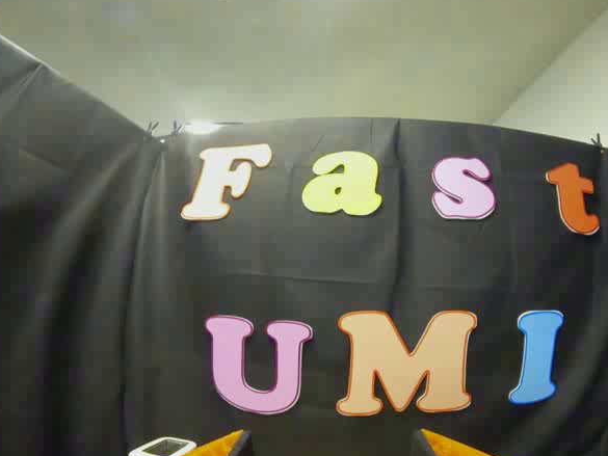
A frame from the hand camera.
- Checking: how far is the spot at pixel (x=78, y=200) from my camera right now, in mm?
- 866 mm from the camera.
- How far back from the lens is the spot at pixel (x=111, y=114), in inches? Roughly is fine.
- 41 in, roughly.
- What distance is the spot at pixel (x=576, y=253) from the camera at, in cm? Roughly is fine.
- Roughly 71 cm from the viewpoint.
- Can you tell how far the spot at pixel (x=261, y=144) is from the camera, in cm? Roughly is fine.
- About 106 cm from the camera.
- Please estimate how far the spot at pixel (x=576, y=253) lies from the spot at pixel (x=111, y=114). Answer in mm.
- That's roughly 1629 mm.
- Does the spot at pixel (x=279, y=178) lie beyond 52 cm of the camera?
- Yes.
